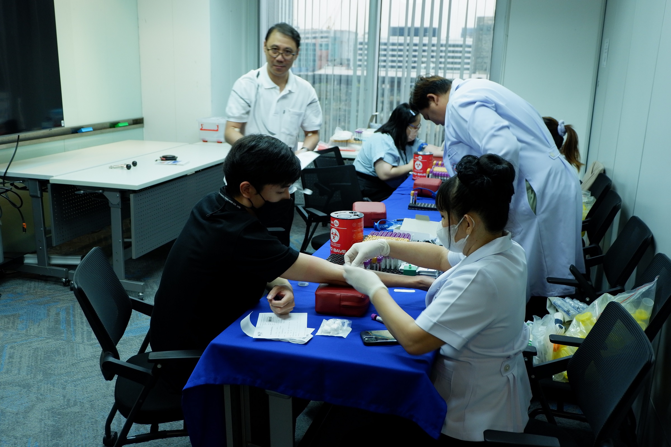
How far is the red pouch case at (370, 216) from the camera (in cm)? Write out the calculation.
Edges: (352, 210), (386, 210)
True span ≈ 15.9 cm
Span in pixels = 386 - 352 = 34 px
Focal length ≈ 620 px
Depth = focal length × true span / span in pixels = 620 × 15.9 / 34 = 289.9 cm
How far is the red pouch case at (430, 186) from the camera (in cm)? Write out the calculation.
Edges: (413, 183), (441, 183)
True span ≈ 16.6 cm
Span in pixels = 441 - 413 = 28 px
Depth = focal length × true span / span in pixels = 620 × 16.6 / 28 = 367.6 cm
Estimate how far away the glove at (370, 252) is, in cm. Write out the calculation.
Edges: (344, 258), (389, 247)
True span ≈ 14.6 cm
Span in pixels = √((389 - 344)² + (258 - 247)²) = 46 px
Depth = focal length × true span / span in pixels = 620 × 14.6 / 46 = 196.8 cm
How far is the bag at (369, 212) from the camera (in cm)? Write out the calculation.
Edges: (351, 210), (385, 210)
True span ≈ 15.9 cm
Span in pixels = 385 - 351 = 34 px
Depth = focal length × true span / span in pixels = 620 × 15.9 / 34 = 289.9 cm
